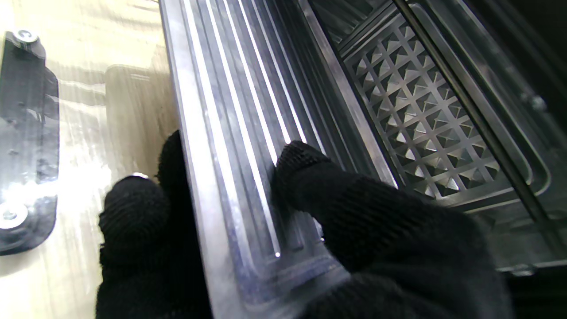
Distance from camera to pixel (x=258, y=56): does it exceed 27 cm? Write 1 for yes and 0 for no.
0

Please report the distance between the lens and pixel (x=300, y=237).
11.3 cm.

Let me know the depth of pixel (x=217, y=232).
8.9 cm.

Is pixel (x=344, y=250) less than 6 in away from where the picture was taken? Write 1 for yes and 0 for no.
1

